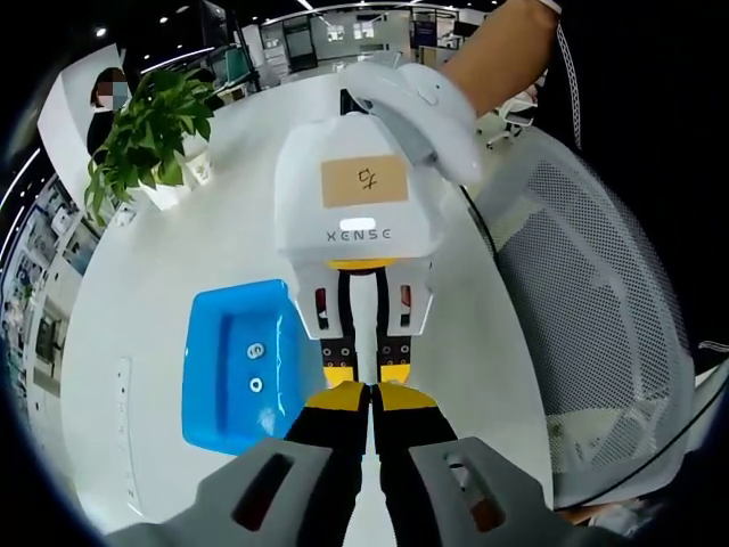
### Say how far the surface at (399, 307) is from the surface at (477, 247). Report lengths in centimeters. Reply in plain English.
Measured in 3D, the distance from the surface at (399, 307) to the surface at (477, 247) is 19.9 centimetres.

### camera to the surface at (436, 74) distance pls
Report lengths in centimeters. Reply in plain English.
The distance between the camera and the surface at (436, 74) comes out to 5.4 centimetres.

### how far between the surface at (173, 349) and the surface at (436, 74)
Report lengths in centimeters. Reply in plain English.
The Euclidean distance from the surface at (173, 349) to the surface at (436, 74) measures 38.8 centimetres.

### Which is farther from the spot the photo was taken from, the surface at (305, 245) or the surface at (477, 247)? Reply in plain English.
Of the pair the surface at (305, 245) and the surface at (477, 247), the one farther out is the surface at (477, 247).

